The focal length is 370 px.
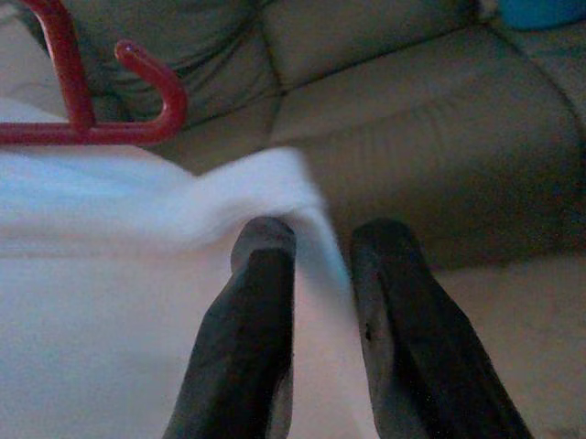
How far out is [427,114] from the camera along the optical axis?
666 millimetres

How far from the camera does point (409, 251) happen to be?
77 mm

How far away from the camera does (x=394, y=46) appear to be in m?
0.901

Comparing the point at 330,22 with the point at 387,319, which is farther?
the point at 330,22

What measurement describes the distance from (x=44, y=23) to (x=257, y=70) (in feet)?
3.182

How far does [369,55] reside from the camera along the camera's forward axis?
3.021 feet

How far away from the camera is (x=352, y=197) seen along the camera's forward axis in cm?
62.8

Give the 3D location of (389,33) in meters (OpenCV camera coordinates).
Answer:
(0.224, -0.447, 0.887)

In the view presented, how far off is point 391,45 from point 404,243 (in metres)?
0.950

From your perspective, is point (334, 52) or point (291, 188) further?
point (334, 52)

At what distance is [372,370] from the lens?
0.240 feet

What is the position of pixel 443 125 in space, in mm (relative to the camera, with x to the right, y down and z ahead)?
(247, -157, 621)

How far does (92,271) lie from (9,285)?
0.87 inches

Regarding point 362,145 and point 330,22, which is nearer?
point 362,145

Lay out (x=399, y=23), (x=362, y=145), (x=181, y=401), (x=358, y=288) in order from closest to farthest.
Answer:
(x=181, y=401)
(x=358, y=288)
(x=362, y=145)
(x=399, y=23)

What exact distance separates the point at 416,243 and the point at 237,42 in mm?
1063

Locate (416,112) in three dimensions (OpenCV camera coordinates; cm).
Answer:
(22.3, -19.8, 68.9)

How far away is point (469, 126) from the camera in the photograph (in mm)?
597

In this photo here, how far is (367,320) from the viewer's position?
3.02 inches

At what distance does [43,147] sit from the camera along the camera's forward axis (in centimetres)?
11.6

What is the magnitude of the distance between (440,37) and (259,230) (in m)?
0.968

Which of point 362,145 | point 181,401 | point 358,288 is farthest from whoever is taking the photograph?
point 362,145

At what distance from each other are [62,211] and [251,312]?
2.94 inches
